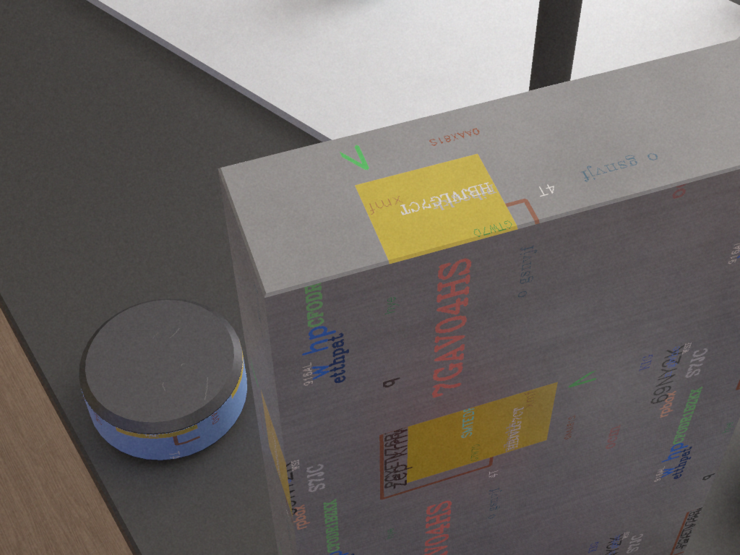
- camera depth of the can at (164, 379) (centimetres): 63.7
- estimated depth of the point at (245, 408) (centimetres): 66.7
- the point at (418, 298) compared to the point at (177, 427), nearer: point at (418, 298)
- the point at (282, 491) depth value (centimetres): 45.9
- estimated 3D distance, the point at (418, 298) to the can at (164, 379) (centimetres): 29.9
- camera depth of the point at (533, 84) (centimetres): 60.9
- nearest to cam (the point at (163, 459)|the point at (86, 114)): point at (163, 459)
